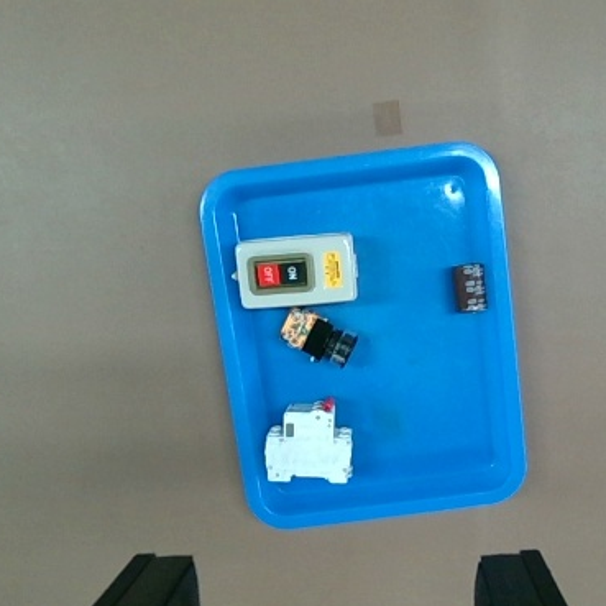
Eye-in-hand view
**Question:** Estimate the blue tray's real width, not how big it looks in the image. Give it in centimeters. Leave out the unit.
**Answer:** 26.0

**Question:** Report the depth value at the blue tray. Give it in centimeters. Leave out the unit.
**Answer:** 61.3

